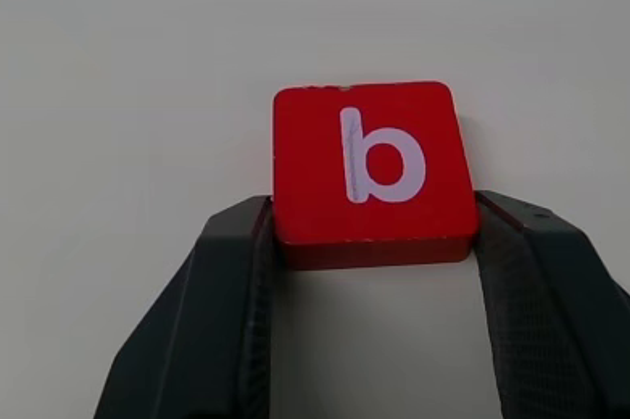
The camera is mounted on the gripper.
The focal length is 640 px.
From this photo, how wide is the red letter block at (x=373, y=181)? 3.0 centimeters
